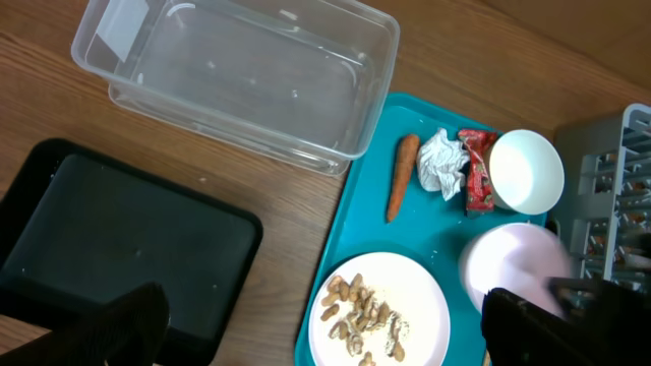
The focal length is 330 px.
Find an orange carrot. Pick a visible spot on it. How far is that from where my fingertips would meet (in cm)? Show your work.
Where the fingertips would meet: at (323, 300), depth: about 9.5 cm
Orange carrot: at (410, 143), depth: about 45.1 cm
Forward = object depth - fingertip depth = 45.1 - 9.5 = 35.6 cm
Right of the fingertips: about 11.6 cm
Down from the fingertips: about -8.8 cm
Distance = sqrt(forward^2 + right^2 + down^2) = sqrt(35.6^2 + 11.6^2 + (-8.8)^2) = 38.5 cm
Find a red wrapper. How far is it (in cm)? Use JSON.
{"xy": [478, 138], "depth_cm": 47.6}
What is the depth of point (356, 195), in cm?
45.5
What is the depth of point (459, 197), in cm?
48.2
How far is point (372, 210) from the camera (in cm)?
45.6
